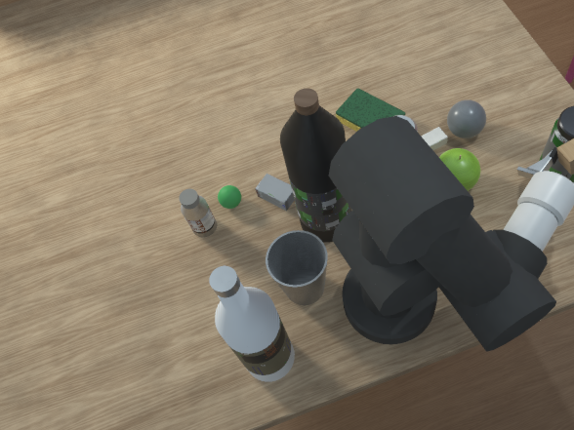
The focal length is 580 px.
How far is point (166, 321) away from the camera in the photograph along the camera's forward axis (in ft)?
3.072

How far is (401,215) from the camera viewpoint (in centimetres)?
56.1

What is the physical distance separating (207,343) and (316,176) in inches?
12.64

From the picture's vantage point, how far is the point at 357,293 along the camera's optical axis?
87.7cm

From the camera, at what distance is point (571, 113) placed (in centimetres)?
84.0

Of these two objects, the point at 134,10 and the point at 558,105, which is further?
the point at 134,10

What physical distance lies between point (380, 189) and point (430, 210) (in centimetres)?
5.5

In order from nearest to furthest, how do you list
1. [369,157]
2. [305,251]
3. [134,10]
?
[369,157], [305,251], [134,10]

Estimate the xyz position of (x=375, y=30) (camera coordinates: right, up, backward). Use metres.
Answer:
(0.180, 0.375, -1.184)

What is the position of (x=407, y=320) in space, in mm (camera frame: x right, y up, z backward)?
(176, -154, -845)

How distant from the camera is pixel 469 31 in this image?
1.149m

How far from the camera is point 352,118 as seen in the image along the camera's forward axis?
1.051m

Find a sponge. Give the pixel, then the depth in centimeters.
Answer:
[364,110], 105.6 centimeters

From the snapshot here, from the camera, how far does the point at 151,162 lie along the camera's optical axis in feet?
3.598

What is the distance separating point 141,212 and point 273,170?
24.6 cm

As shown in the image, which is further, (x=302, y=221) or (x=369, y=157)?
(x=302, y=221)

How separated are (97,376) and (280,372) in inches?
11.39

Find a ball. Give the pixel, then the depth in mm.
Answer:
(467, 119), 975 mm

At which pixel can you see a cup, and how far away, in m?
(299, 265), 0.931 m

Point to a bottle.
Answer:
[197,213]

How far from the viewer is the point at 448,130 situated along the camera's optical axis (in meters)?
1.041
